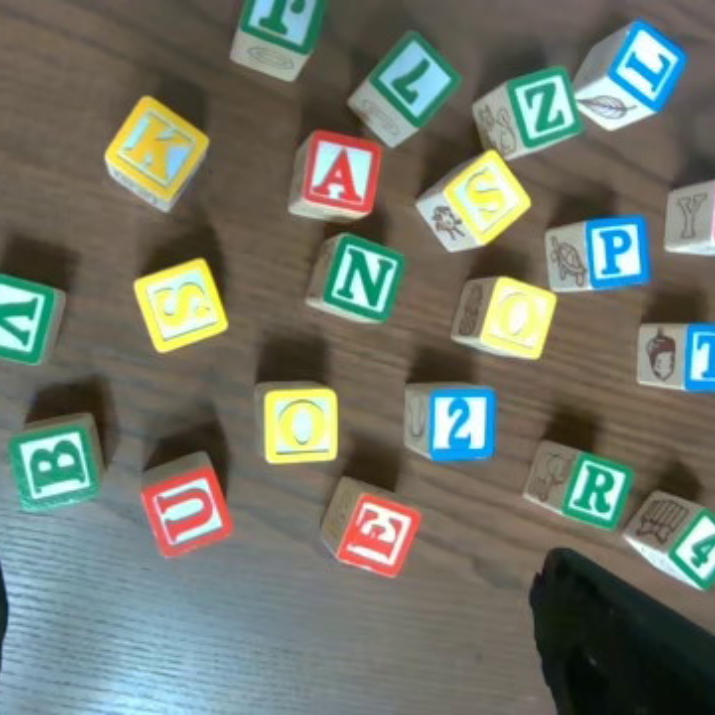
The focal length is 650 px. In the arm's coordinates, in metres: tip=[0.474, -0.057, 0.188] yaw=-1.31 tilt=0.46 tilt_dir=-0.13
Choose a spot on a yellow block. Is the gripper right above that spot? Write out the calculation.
Yellow block: pixel (183, 308)
Going straight down, the gripper lands at: (178, 421)
Offset right in the picture ≈ -0.001 m
Offset up in the picture ≈ 0.048 m
Picture right, in the arm's axes = (cos(yaw), sin(yaw)) = (cos(-1.31), sin(-1.31)) = (0.258, -0.966)
Picture up, in the arm's axes = (-sin(yaw), cos(yaw)) = (0.966, 0.258)
Move = offset right · picture right + offset up · picture up = -0.001 · (0.258, -0.966) + 0.048 · (0.966, 0.258) = (0.046, 0.013) m
Target = tip + move = (0.474, -0.057) + (0.046, 0.013) = (0.520, -0.044) m
Length of the move = √(0.046² + 0.013²) = 0.048 m
Lined up (within 0.02 m)? 0.048 ≥ 0.02, so no
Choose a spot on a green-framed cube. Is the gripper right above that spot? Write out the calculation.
Green-framed cube: pixel (354, 286)
Going straight down, the gripper lands at: (178, 421)
Offset right in the picture ≈ 0.068 m
Offset up in the picture ≈ 0.058 m
Picture right, in the arm's axes = (cos(yaw), sin(yaw)) = (cos(-1.31), sin(-1.31)) = (0.258, -0.966)
Picture up, in the arm's axes = (-sin(yaw), cos(yaw)) = (0.966, 0.258)
Move = offset right · picture right + offset up · picture up = 0.068 · (0.258, -0.966) + 0.058 · (0.966, 0.258) = (0.074, -0.051) m
Target = tip + move = (0.474, -0.057) + (0.074, -0.051) = (0.548, -0.108) m
Length of the move = √(0.074² + (-0.051)²) = 0.090 m
Lined up (within 0.02 m)? 0.090 ≥ 0.02, so no
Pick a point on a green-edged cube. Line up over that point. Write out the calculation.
Green-edged cube: pixel (10, 326)
Going straight down, the gripper lands at: (178, 421)
Offset right in the picture ≈ -0.065 m
Offset up in the picture ≈ 0.040 m
Picture right, in the arm's axes = (cos(yaw), sin(yaw)) = (cos(-1.31), sin(-1.31)) = (0.258, -0.966)
Picture up, in the arm's axes = (-sin(yaw), cos(yaw)) = (0.966, 0.258)
Move = offset right · picture right + offset up · picture up = -0.065 · (0.258, -0.966) + 0.040 · (0.966, 0.258) = (0.022, 0.073) m
Target = tip + move = (0.474, -0.057) + (0.022, 0.073) = (0.496, 0.016) m
Length of the move = √(0.022² + 0.073²) = 0.076 m
Lined up already (within 0.02 m)? 0.076 ≥ 0.02, so no
